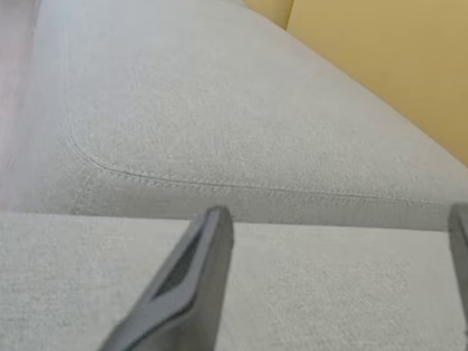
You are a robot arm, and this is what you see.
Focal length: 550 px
| camera depth of the grey seat located at 203,98 (mm) | 634 |
| pixel 211,50 camera distance (mm) | 838 |
| pixel 256,97 distance to camera (mm) | 685 |
